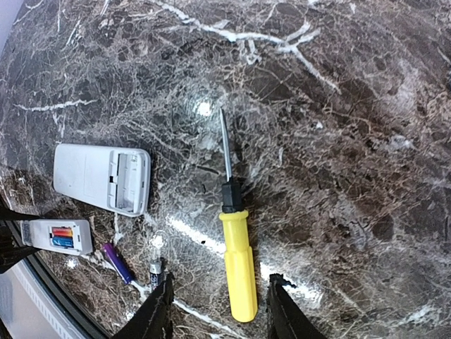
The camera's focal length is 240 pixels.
Prompt: Camera's-eye view: which sideways move, left or right, would risk hitting the red-orange battery @ <58, 231>?
Response: left

Prompt: If the two vertical halves of the frame changed places, would the purple-blue battery @ <118, 264> be found to the right of the centre line?
Response: yes

